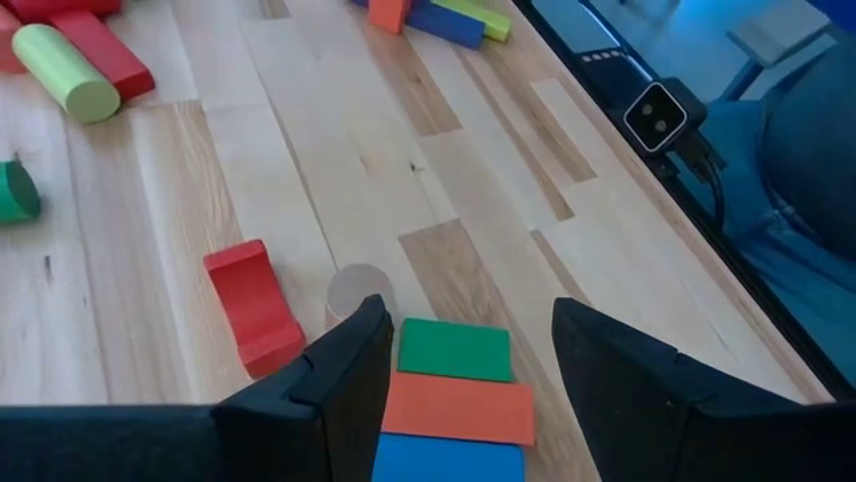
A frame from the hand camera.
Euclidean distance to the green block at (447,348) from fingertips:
12.9 cm.
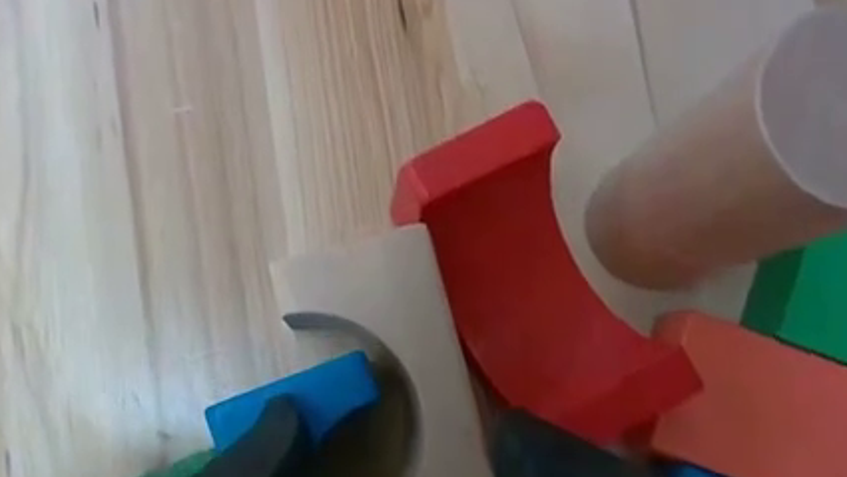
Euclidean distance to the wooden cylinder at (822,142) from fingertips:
7.1 cm.
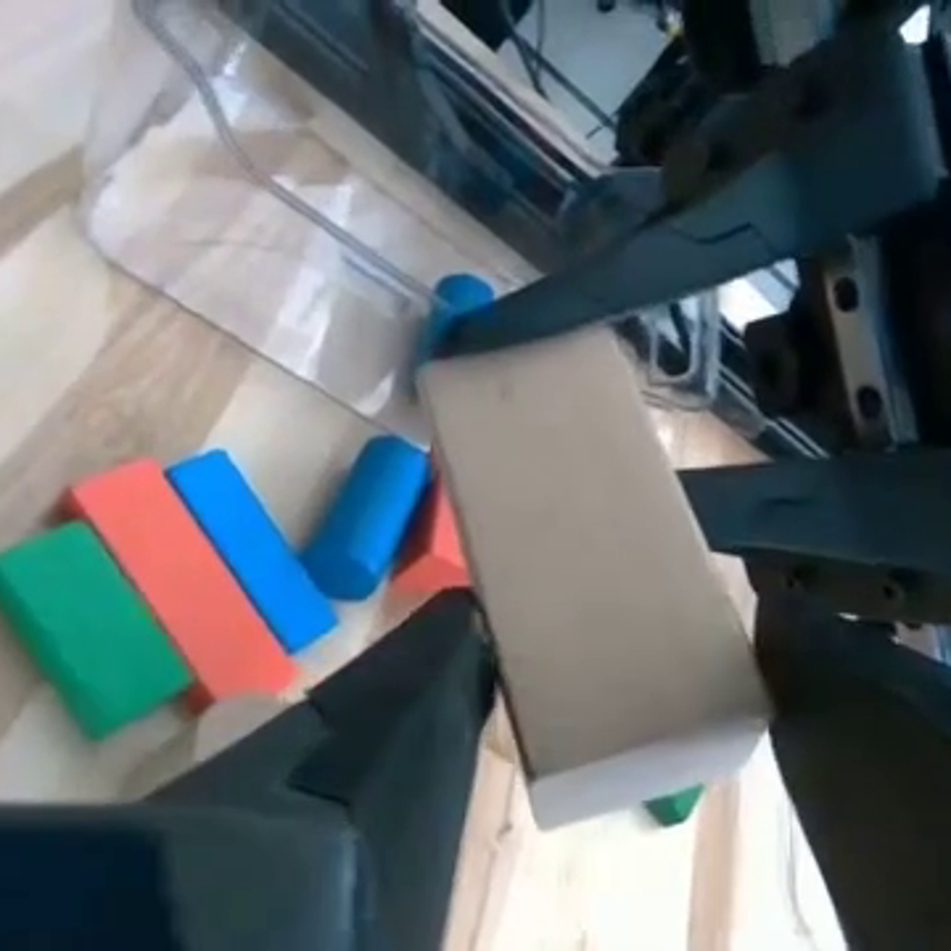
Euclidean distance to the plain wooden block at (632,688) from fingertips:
1.3 cm.
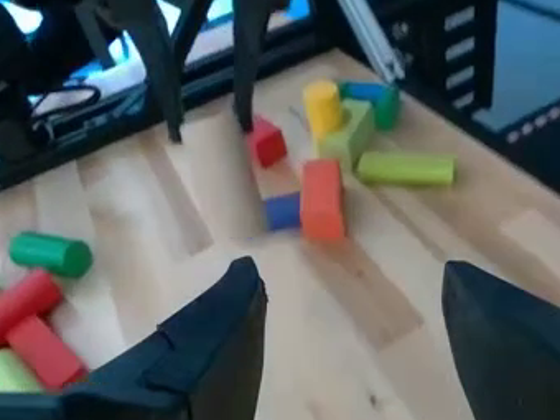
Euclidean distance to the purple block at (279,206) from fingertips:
30.4 cm.
